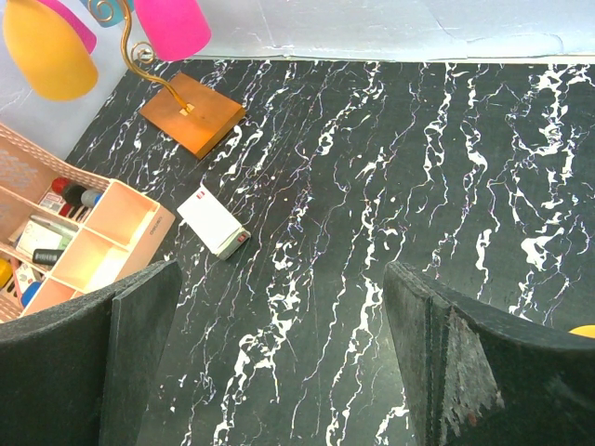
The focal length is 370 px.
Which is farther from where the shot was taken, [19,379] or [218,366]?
[218,366]

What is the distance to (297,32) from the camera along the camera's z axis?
2.164 feet

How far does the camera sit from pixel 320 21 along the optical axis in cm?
62.3

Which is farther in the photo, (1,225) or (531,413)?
(1,225)

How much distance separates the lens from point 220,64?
74.7 centimetres

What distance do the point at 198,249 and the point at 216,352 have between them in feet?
0.519

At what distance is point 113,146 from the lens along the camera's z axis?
73.5 centimetres

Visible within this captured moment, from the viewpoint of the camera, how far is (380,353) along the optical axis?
1.335ft

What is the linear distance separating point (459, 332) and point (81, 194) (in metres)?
0.727

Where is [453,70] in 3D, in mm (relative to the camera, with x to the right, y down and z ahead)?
(237, -239, 554)

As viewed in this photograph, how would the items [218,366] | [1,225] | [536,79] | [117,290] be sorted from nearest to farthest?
[117,290] < [218,366] < [536,79] < [1,225]

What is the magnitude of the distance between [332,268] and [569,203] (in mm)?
285

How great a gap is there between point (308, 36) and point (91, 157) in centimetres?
49.2

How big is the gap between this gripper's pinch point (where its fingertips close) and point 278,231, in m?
0.373

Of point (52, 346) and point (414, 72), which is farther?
point (414, 72)

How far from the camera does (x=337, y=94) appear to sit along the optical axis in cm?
60.6

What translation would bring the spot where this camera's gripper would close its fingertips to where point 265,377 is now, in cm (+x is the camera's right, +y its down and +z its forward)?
(-3.1, 16.3, 28.5)

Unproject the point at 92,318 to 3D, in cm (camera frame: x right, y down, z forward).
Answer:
(-4.9, 2.2, 8.6)

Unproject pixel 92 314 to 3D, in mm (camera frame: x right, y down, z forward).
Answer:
(-49, 21, 87)

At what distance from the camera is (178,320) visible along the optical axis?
506 mm

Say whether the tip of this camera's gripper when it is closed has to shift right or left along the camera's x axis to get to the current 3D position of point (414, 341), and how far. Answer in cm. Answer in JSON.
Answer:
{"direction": "right", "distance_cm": 4.4}

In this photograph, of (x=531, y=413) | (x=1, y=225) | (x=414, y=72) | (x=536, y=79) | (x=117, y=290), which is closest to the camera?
(x=531, y=413)

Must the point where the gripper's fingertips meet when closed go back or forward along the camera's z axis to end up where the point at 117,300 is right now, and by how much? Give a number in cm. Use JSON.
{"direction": "back", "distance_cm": 5.2}

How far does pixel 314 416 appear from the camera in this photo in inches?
15.71

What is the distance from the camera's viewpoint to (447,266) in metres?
0.426

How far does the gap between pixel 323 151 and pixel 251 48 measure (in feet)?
1.042
